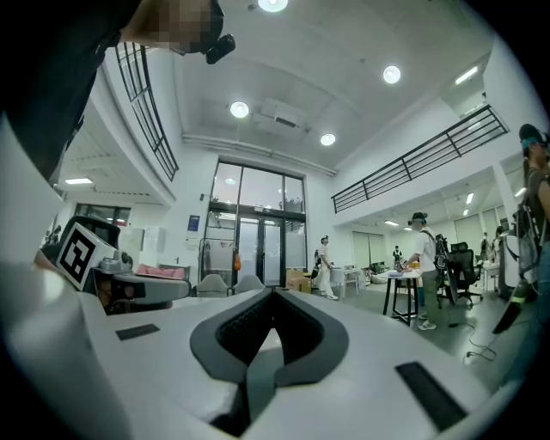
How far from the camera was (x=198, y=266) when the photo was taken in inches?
124.96

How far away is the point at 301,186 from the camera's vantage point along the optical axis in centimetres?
548.5

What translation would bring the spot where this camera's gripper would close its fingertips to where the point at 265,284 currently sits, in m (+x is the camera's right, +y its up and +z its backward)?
(-0.326, -1.866, -3.918)

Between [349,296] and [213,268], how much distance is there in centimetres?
401.5

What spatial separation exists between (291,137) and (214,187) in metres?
3.229

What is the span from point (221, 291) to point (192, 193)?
10.199 ft

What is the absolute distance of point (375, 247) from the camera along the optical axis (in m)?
6.161

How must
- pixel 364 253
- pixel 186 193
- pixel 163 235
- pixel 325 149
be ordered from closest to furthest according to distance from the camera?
1. pixel 163 235
2. pixel 186 193
3. pixel 325 149
4. pixel 364 253

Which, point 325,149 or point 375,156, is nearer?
point 375,156

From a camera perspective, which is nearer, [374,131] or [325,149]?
[374,131]

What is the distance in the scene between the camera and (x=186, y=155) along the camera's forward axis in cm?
360.7

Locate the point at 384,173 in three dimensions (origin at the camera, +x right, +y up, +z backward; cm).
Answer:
(348.1, 166.2, -326.4)

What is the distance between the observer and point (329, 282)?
3281 mm

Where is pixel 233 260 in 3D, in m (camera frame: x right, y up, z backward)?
(-1.272, -1.080, -3.766)

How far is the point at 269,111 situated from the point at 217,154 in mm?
2248

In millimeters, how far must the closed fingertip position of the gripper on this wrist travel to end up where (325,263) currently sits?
3773

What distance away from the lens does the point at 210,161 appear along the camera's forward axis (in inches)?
153.57

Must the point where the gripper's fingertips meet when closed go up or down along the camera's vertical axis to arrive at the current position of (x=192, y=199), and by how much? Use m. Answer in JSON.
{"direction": "up", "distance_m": 0.814}

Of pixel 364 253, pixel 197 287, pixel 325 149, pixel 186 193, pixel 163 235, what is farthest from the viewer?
pixel 364 253

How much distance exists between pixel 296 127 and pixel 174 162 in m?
4.037

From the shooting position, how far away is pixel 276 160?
4.784 meters

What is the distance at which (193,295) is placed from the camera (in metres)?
1.566

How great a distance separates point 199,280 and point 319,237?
424.0 centimetres

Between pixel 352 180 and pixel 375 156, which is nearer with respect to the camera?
pixel 375 156

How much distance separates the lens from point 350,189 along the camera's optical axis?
4.646 metres

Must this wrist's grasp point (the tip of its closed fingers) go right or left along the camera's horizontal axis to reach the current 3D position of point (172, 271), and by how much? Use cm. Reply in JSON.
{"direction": "left", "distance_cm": 140.1}

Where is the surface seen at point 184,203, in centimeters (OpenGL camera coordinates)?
(-268.5, 65.1, -336.0)
